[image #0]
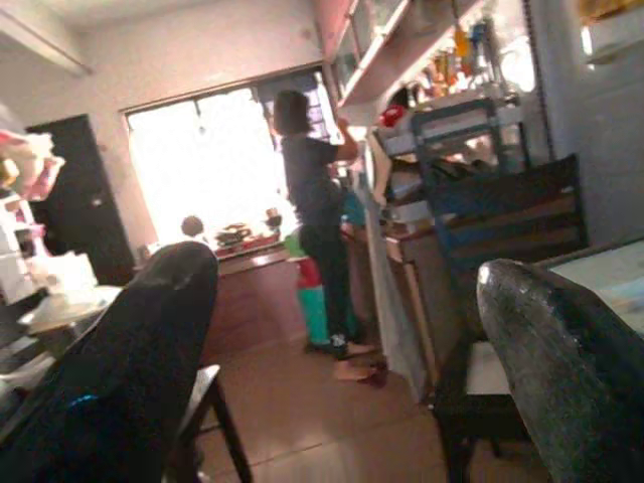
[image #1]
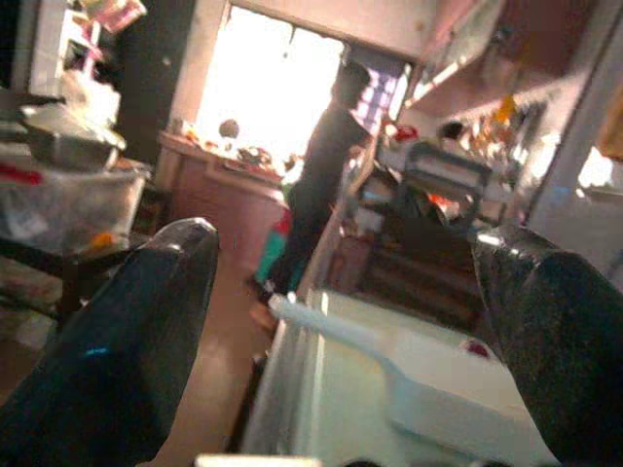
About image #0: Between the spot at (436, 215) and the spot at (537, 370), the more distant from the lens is the spot at (436, 215).
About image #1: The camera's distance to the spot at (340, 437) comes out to 287 mm.
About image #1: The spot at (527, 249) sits 81 mm from the camera.
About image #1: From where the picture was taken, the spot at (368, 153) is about 1271 mm away.
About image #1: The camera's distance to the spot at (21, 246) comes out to 1084 mm.
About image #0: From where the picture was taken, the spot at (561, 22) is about 1102 mm away.
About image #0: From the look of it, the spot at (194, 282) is 85 mm from the camera.
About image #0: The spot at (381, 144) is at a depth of 1188 mm.
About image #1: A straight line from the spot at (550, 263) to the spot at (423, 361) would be 291 mm long.
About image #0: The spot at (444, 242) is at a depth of 1122 mm.
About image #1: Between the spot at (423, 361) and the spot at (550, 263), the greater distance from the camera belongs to the spot at (423, 361).
